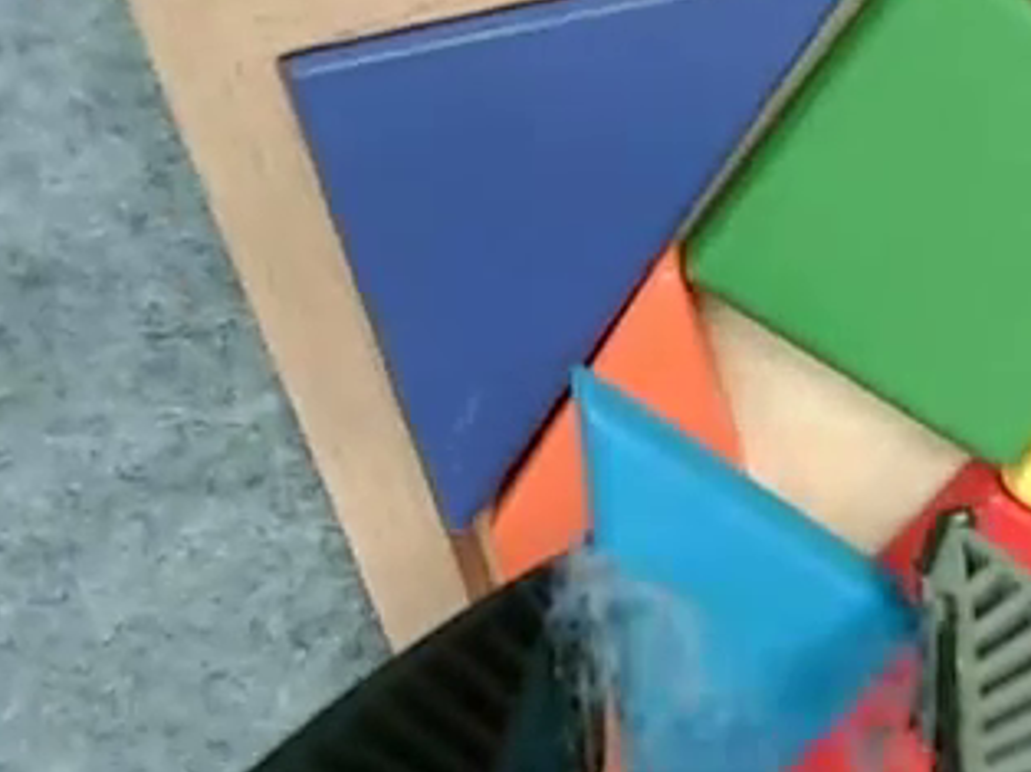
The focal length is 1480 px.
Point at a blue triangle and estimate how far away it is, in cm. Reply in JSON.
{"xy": [756, 632], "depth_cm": 12.6}
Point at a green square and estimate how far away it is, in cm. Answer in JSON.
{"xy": [976, 205], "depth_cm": 12.1}
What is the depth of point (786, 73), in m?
0.118
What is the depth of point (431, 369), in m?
0.134
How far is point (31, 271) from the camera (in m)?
0.140
